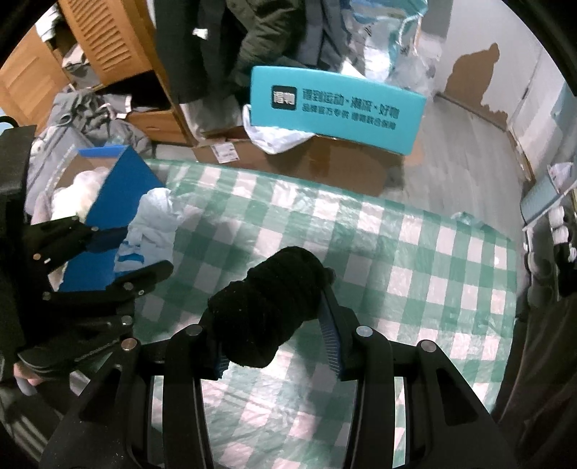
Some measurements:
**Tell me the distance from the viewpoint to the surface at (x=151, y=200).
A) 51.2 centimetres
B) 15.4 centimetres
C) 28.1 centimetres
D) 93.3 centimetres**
B) 15.4 centimetres

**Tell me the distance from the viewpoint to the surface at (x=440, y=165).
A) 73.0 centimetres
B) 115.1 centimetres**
A) 73.0 centimetres

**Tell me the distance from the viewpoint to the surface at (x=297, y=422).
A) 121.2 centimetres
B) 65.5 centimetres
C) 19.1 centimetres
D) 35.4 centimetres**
C) 19.1 centimetres

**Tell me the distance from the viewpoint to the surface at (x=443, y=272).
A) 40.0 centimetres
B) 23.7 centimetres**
B) 23.7 centimetres

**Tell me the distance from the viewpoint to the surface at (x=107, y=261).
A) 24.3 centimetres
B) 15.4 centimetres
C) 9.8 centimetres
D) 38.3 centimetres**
A) 24.3 centimetres

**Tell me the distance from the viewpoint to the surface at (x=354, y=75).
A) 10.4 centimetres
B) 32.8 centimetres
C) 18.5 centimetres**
B) 32.8 centimetres

